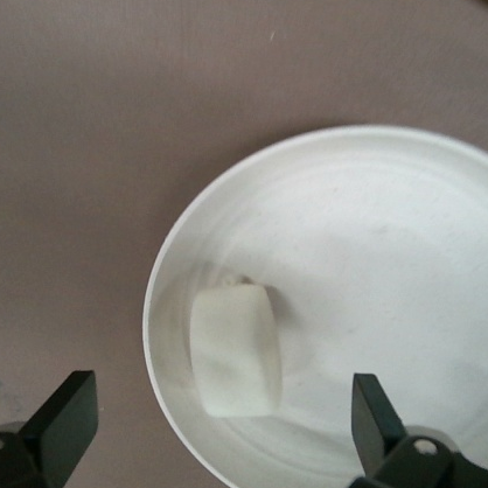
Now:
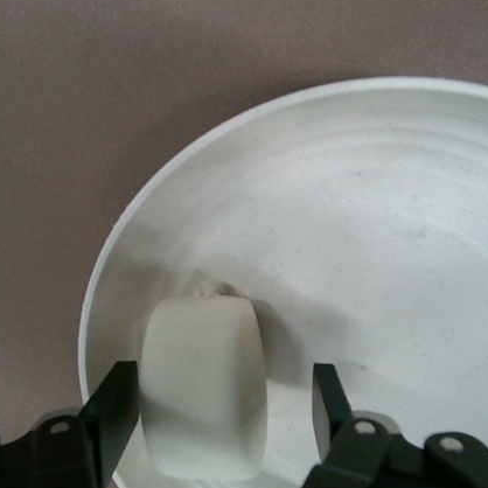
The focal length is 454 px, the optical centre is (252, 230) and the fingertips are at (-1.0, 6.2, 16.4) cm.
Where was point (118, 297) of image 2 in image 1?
[169, 290]
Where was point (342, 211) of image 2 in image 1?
[325, 217]
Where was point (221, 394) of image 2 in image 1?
[247, 351]
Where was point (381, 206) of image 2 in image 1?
[353, 211]
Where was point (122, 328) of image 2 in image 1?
[172, 312]
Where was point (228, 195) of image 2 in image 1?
[243, 211]
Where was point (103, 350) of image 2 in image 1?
[160, 329]
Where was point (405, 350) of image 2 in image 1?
[380, 316]
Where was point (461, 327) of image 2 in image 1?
[419, 296]
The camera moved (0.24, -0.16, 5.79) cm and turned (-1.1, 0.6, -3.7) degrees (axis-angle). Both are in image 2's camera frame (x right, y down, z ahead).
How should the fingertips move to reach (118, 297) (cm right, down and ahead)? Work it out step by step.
Match in image 1: (169, 290)
Lens distortion: small
With the camera's turn undone = (169, 290) rotated by (1.1, -0.6, 3.7) degrees = (161, 276)
Parallax in x = 161 - 118 = 43 px
Pixels from centre = 161 - 252 = -91 px
Depth = (focal length * move right - pixels from centre * move ahead) / parallax = (454 * 0.24 - (-91) * 5.79) / 43 = (108.96 - (-526.89)) / 43 = 635.85 / 43 = 14.8 cm
Right of the camera = (x - centre x) * depth / focal length = (118 - 252) * 14.8 / 454 = -4.4 cm
Down from the camera = (y - centre y) * depth / focal length = (297 - 230) * 14.8 / 454 = 2.2 cm
From the fingertips = (right, down, depth) - fingertips = (-4.4, 2.2, 14.8) - (-1.0, 6.2, 16.4) = (-3.4, -4.0, -1.6) cm
Between the fingers? no
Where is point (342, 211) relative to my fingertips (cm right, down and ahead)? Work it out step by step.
Match in image 1: (325, 217)
Lens distortion: small
With the camera's turn undone = (325, 217) rotated by (1.1, -0.6, 3.7) degrees = (321, 213)
Parallax in x = 321 - 342 = -21 px
Pixels from centre = 321 - 252 = 69 px
Depth = (focal length * move right - pixels from centre * move ahead) / parallax = (454 * 0.24 - 69 * 5.79) / (-21) = (108.96 - 399.51) / (-21) = -290.55 / (-21) = 13.8 cm
Right of the camera = (x - centre x) * depth / focal length = (342 - 252) * 13.8 / 454 = 2.7 cm
Down from the camera = (y - centre y) * depth / focal length = (211 - 230) * 13.8 / 454 = -0.6 cm
From the fingertips = (right, down, depth) - fingertips = (2.7, -0.6, 13.8) - (-1.0, 6.2, 16.4) = (3.7, -6.8, -2.6) cm
Between the fingers? no
